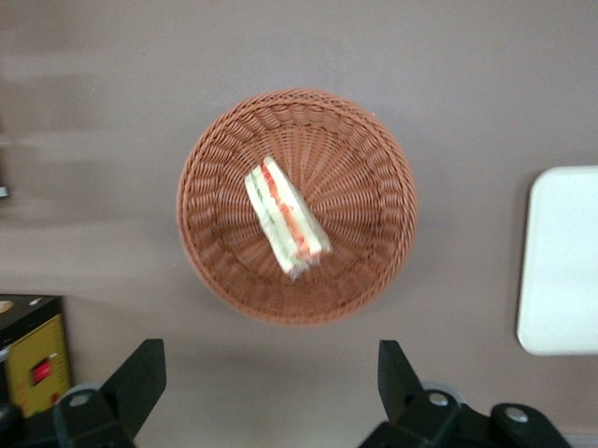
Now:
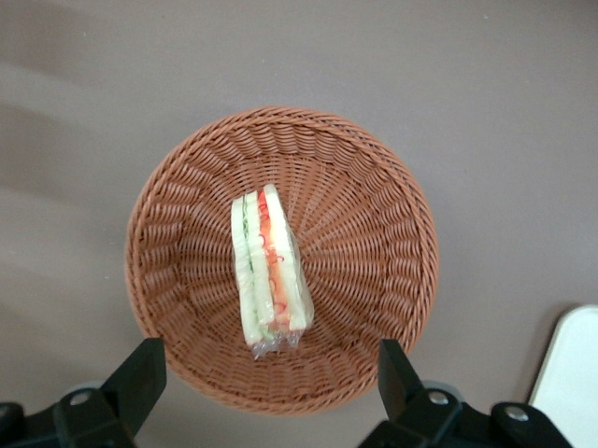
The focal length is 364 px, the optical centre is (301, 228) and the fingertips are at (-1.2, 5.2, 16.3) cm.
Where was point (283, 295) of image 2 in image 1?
[300, 232]
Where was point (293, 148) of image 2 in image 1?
[276, 123]
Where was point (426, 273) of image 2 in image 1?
[405, 186]
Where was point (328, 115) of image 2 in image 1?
[292, 90]
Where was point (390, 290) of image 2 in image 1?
[384, 207]
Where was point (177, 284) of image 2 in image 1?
[226, 252]
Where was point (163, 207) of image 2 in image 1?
[196, 199]
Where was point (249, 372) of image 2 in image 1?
[299, 301]
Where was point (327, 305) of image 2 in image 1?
[340, 233]
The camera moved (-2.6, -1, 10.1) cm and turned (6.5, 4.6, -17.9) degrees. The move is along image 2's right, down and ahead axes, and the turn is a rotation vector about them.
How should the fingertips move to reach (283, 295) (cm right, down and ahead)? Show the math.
Same point in image 1: (300, 232)
Lens distortion: small
Without the rotation = (300, 232) rotated by (-6.5, -4.6, 17.9) degrees = (263, 268)
Shift in y = 268 − 295 = -27 px
Pixels from centre = 268 − 228 = 40 px
Depth = (focal length × move down − pixels from centre × move ahead) / shift = (364 × (-1) − 40 × 10.1) / (-27) = (-364 − 404) / (-27) = -768 / (-27) = 28.4 cm
Right of the camera = (x − centre x) × depth / focal length = (283 − 301) × 28.4 / 364 = -1.4 cm
Down from the camera = (y − centre y) × depth / focal length = (295 − 228) × 28.4 / 364 = 5.2 cm
Offset = (right, down, depth) − fingertips = (-1.4, 5.2, 28.4) − (-1.2, 5.2, 16.3) = (-0.2, 0.0, 12.1) cm
Between the fingers? no
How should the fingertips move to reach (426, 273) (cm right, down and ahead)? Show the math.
Same point in image 1: (405, 186)
Lens distortion: small
Without the rotation = (405, 186) rotated by (-6.5, -4.6, 17.9) degrees = (376, 256)
Shift in x = 376 − 426 = -50 px
Pixels from centre = 376 − 301 = 75 px
Depth = (focal length × move right − pixels from centre × move ahead) / shift = (364 × (-2.6) − 75 × 10.1) / (-50) = (-946.4 − 757.5) / (-50) = -1703.9 / (-50) = 34.1 cm
Right of the camera = (x − centre x) × depth / focal length = (426 − 301) × 34.1 / 364 = 11.7 cm
Down from the camera = (y − centre y) × depth / focal length = (273 − 228) × 34.1 / 364 = 4.2 cm
Offset = (right, down, depth) − fingertips = (11.7, 4.2, 34.1) − (-1.2, 5.2, 16.3) = (12.9, -1.0, 17.8) cm
Between the fingers? no
